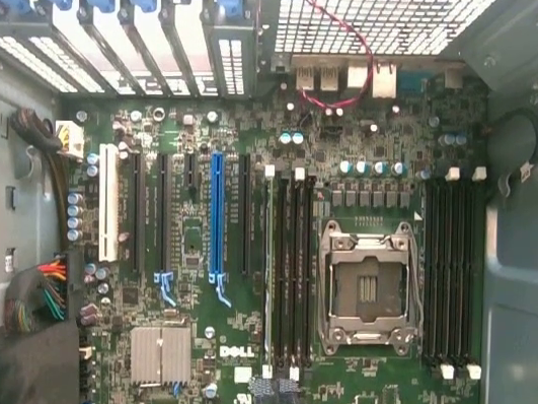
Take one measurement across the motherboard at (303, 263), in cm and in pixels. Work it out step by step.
Actual size: about 30.6 cm
Edges: (87, 262), (481, 264)
Size in pixels = sqrt((481 - 87)^2 + (264 - 262)^2) = 394 px
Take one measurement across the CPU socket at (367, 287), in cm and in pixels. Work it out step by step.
Actual size: about 8.4 cm
Edges: (367, 234), (367, 344)
Size in pixels = 344 - 234 = 110 px
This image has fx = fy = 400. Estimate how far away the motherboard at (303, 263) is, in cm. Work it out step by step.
Depth = focal length * actual size / size in pixels = 400 * 30.6 / 394 = 31.1 cm
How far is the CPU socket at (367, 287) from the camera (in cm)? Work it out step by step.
Depth = focal length * actual size / size in pixels = 400 * 8.4 / 110 = 30.5 cm
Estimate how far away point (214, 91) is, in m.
0.293
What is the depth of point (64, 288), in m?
0.285
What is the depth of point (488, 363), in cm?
30.5
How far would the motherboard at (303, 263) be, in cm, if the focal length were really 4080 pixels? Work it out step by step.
Depth = focal length * actual size / size in pixels = 4080 * 30.6 / 394 = 316.9 cm
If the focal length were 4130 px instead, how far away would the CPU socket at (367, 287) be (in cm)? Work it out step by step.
Depth = focal length * actual size / size in pixels = 4130 * 8.4 / 110 = 315.4 cm
